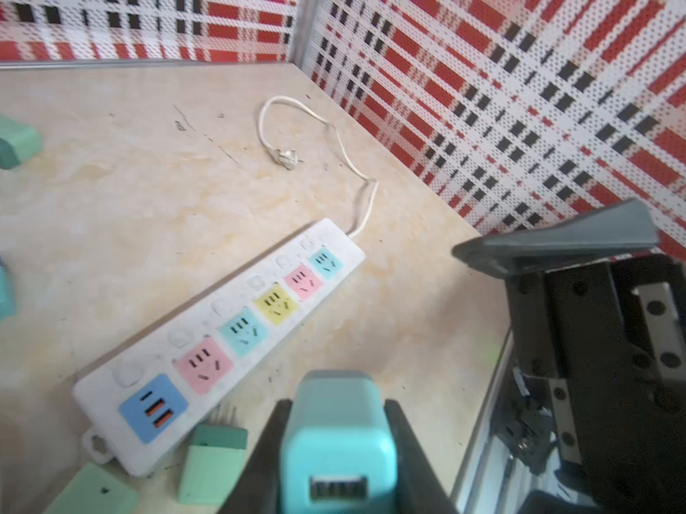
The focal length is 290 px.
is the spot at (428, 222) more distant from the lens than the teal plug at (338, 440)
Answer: yes
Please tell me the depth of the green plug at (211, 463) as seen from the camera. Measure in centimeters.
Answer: 21.1 centimeters
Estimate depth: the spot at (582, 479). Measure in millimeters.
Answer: 143 millimeters
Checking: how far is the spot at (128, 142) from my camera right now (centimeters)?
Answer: 37.6 centimeters
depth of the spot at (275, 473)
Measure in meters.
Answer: 0.067 meters
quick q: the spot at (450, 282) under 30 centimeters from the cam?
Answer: no
